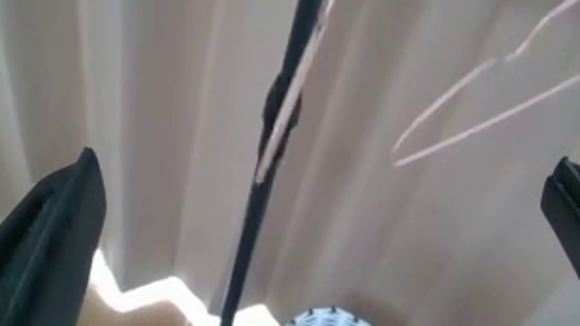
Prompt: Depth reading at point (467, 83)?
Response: Approx. 873 millimeters.

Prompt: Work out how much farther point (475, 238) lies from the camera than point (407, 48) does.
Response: Approx. 273 millimeters.

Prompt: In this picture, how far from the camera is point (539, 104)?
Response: Approx. 885 millimeters.

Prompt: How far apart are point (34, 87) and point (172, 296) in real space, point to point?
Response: Approx. 517 millimeters.

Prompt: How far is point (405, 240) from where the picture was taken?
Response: Approx. 1128 millimeters.

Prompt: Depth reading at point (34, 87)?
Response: Approx. 915 millimeters.

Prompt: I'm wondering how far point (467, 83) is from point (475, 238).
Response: Approx. 353 millimeters.

